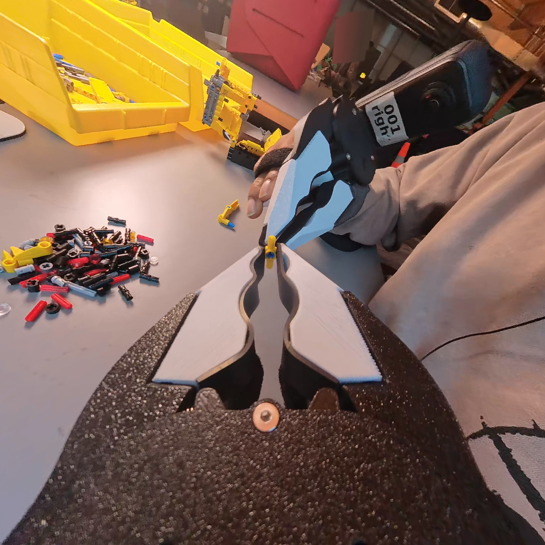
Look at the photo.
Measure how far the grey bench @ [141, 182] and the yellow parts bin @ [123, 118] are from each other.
approx. 0.091 meters
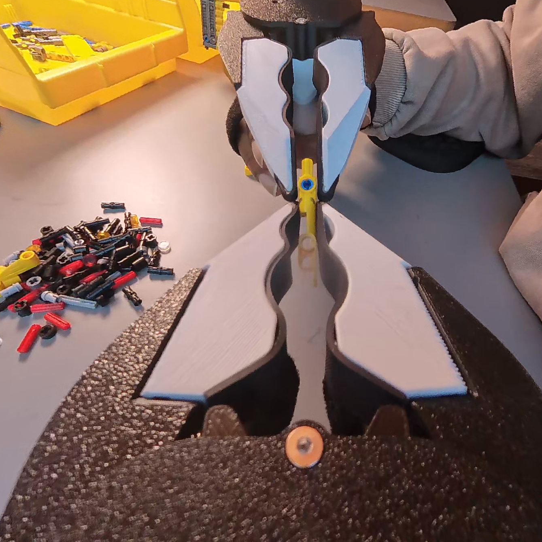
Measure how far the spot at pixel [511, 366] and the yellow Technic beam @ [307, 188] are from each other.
approx. 0.096 meters
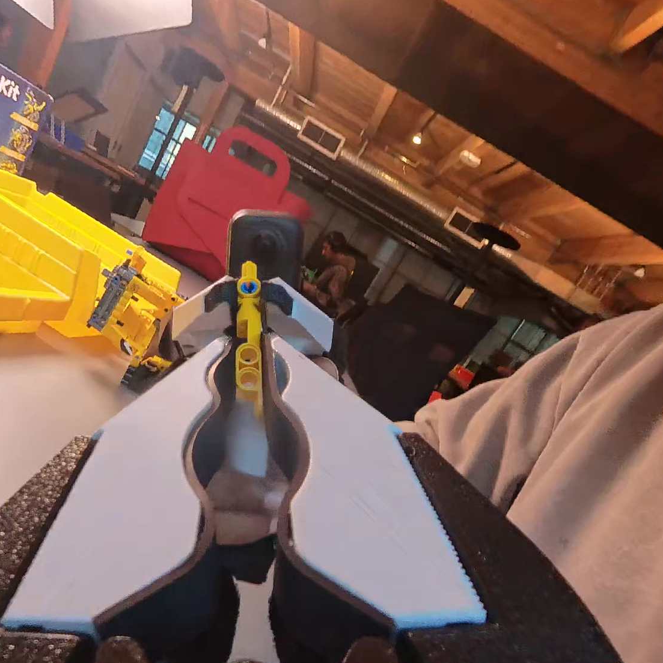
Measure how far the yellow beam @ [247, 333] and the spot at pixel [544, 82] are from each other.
approx. 4.508 meters
